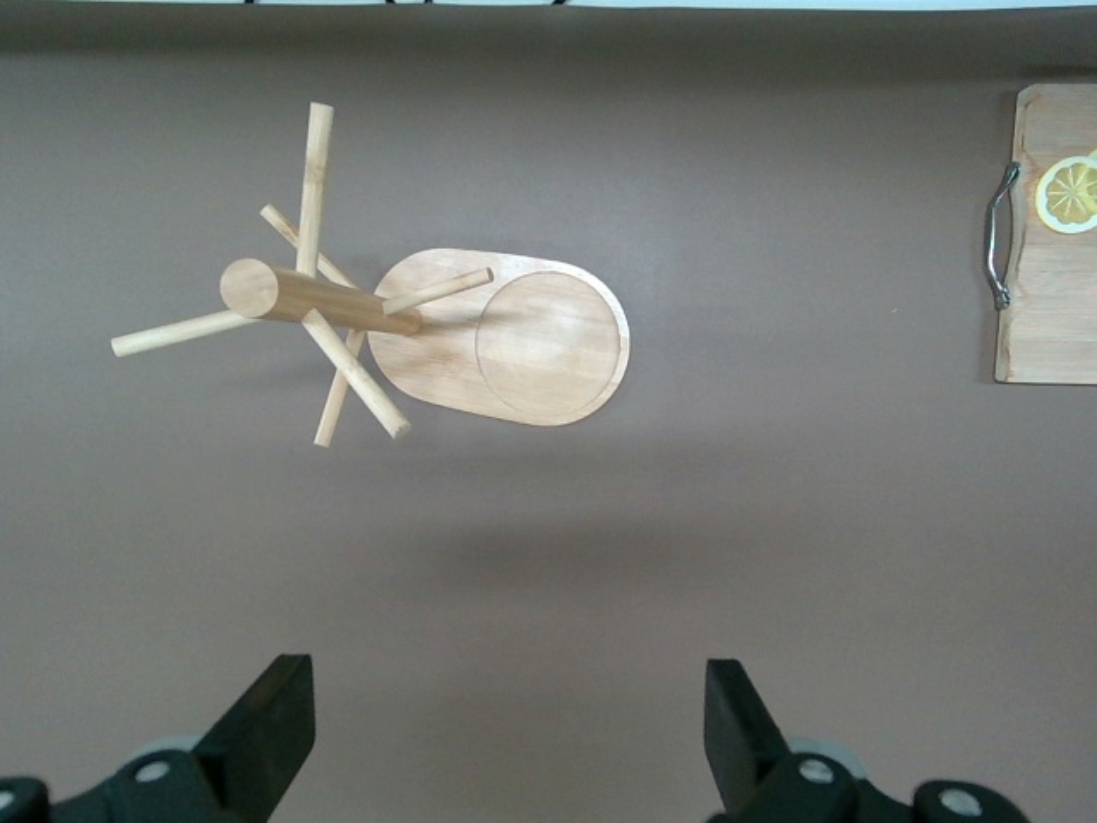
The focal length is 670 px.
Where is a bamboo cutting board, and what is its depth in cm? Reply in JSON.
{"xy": [1041, 292], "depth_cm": 53.1}
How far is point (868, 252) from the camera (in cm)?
54.1
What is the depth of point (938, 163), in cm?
53.3
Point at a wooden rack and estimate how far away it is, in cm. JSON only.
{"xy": [324, 300], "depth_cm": 31.8}
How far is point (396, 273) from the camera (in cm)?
54.2
